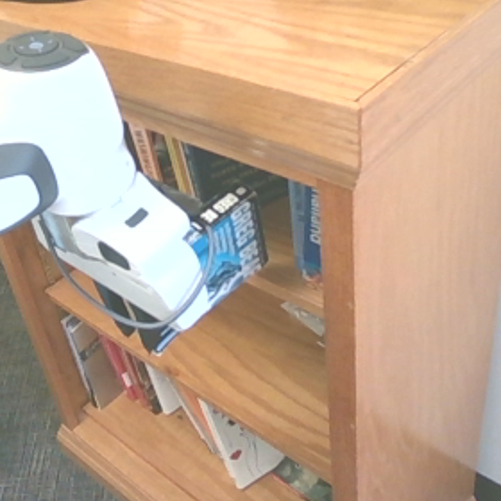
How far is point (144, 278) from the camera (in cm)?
56.3
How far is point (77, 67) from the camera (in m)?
0.497
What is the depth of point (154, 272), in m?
0.561
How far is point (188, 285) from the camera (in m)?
0.577
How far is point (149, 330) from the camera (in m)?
0.684
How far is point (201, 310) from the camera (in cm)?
59.7
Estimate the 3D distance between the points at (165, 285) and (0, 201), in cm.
14.7
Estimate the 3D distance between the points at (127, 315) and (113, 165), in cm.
21.7
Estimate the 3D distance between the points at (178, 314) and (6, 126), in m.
0.206
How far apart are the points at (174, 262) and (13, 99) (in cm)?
18.3
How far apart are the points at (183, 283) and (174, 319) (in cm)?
3.3
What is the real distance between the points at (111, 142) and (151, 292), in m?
0.137
